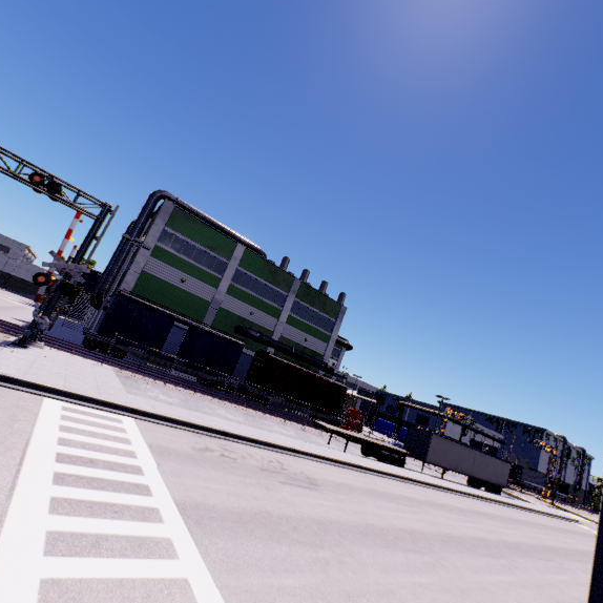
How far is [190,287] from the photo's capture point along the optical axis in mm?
33586

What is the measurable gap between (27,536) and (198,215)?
33204 millimetres

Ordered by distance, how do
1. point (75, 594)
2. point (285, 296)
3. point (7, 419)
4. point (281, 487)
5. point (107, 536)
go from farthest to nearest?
1. point (285, 296)
2. point (281, 487)
3. point (7, 419)
4. point (107, 536)
5. point (75, 594)

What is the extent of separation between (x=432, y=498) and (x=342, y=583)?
51.4 ft

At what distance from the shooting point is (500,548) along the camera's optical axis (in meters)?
13.4

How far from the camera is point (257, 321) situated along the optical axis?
3763 cm

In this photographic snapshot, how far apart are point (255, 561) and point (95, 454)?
477cm

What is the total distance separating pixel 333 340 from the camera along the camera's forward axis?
4334 cm

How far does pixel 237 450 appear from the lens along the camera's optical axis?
44.8 feet

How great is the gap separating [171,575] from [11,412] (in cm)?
700

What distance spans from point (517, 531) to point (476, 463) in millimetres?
16441

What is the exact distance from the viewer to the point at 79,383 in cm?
1371

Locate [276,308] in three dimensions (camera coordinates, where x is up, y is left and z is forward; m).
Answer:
(-0.86, 2.86, 38.98)

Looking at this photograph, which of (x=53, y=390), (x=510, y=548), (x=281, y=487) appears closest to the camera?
(x=281, y=487)

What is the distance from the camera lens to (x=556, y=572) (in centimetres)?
1298

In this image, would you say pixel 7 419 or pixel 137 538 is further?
pixel 7 419

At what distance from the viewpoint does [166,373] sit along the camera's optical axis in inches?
1168

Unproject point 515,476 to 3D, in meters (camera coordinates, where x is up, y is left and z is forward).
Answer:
(-34.47, -42.01, 64.72)

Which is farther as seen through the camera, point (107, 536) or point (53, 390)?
point (53, 390)

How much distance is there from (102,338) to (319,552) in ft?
77.2

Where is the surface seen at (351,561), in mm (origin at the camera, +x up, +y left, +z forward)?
(-5839, -1118, 7401)

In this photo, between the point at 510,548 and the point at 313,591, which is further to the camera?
the point at 510,548

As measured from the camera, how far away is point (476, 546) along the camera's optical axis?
487 inches
